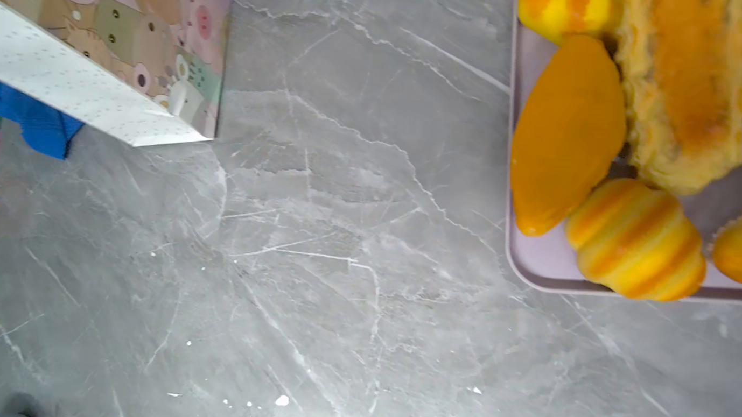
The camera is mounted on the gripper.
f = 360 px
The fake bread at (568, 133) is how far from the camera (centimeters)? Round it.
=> 24 cm
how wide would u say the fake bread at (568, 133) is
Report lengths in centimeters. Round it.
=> 7 cm
